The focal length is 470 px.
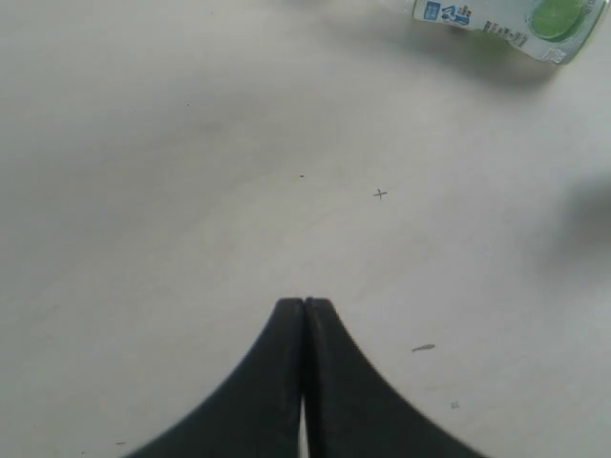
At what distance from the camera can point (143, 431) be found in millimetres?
238

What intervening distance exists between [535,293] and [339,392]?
256 millimetres

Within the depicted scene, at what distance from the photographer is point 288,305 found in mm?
110

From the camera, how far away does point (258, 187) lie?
12.74 inches

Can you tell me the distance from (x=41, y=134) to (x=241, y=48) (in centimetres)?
17.0

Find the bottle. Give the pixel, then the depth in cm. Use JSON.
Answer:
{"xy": [506, 14], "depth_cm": 37.8}

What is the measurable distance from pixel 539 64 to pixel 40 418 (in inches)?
17.46

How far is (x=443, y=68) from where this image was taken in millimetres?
402

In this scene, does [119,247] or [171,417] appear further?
[119,247]

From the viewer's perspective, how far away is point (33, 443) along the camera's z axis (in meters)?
0.232

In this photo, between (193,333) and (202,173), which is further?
(202,173)

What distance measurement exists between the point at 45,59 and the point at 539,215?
39.4 cm

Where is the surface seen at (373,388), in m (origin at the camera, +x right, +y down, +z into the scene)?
(0.011, 0.030, 0.077)

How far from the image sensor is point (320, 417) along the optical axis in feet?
0.241

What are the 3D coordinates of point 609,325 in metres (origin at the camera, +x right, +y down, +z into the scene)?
(0.181, 0.070, 0.282)

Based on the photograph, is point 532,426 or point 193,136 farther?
point 193,136

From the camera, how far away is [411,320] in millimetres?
277

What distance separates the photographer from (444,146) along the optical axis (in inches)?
13.92
